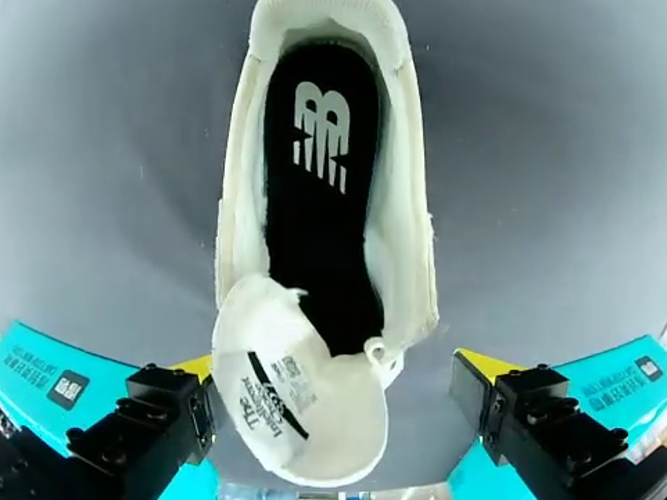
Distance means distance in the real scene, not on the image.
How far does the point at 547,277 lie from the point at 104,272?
0.418 metres

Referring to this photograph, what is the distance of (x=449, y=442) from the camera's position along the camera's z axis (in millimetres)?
324

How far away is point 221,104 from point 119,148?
0.096 metres

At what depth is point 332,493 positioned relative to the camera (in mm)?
395

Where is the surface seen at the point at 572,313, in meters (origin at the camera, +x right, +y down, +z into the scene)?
(0.262, 0.073, 0.239)

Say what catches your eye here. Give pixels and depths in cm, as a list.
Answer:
- black insole (325, 195): 15.7 cm
- shoe (325, 154): 14.7 cm

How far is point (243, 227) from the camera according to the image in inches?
4.47

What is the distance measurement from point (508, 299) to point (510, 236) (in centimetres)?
6.3

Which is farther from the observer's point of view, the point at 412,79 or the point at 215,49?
the point at 215,49

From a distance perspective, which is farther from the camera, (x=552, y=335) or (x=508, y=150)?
(x=552, y=335)

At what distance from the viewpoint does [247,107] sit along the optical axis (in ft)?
0.321

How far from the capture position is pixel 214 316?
233 millimetres

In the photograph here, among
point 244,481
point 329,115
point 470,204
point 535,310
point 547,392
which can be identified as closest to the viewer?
point 547,392

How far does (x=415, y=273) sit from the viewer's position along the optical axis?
10.3cm

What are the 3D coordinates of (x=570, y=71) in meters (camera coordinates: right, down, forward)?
(0.193, -0.147, 0.146)

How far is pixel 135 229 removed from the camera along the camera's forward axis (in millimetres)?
202

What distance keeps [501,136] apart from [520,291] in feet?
0.457

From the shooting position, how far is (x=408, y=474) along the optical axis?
0.364 m
